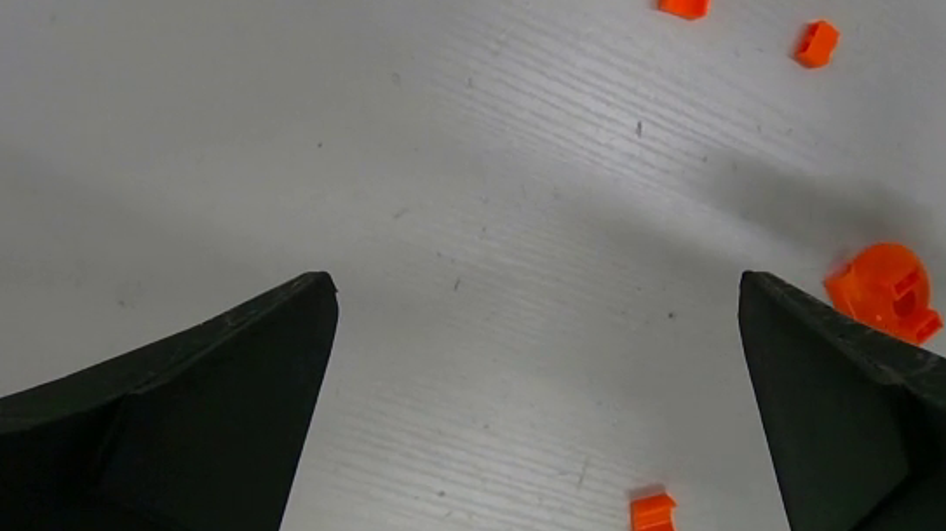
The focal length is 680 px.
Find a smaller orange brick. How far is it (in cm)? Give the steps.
Position in the image: (819, 39)
Endpoints: (806, 67), (828, 23)
Size in pixels = sqrt((828 - 806)^2 + (67 - 23)^2) = 49 px
Real size: about 1.9 cm
Distance = focal length * real size / size in pixels = 680 * 1.9 / 49 = 26.4 cm
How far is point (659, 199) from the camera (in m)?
0.26
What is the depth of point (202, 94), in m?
0.21
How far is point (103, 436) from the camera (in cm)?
7.5
